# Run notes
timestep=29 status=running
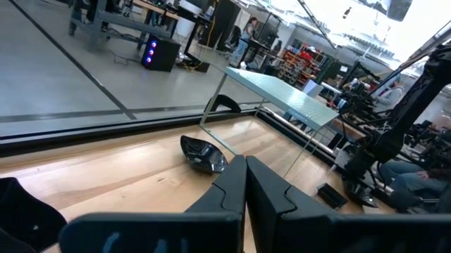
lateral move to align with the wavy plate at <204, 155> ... Left by 2.0 in.
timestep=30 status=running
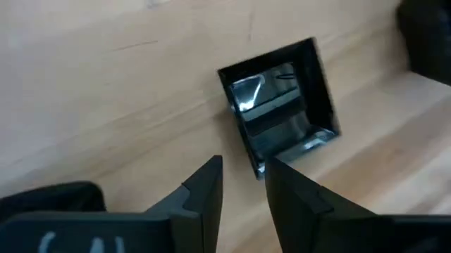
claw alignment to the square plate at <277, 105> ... Right by 0.8 in, then up by 0.9 in.
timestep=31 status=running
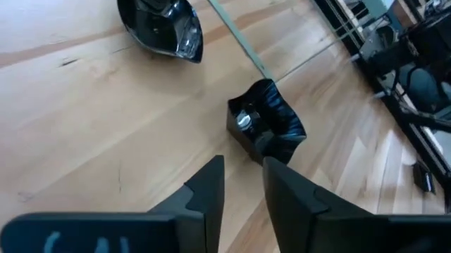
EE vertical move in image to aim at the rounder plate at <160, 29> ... Up.
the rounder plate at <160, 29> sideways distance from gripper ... Left by 3.0 in.
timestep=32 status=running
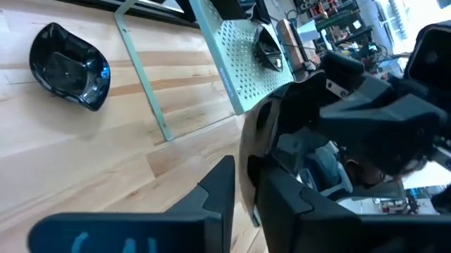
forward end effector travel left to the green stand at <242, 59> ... 10.5 in.
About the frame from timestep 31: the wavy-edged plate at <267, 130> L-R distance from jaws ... Right by 1.5 in.
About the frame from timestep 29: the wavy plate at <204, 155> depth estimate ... 16.4 in.
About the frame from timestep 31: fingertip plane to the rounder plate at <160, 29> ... 6.0 in.
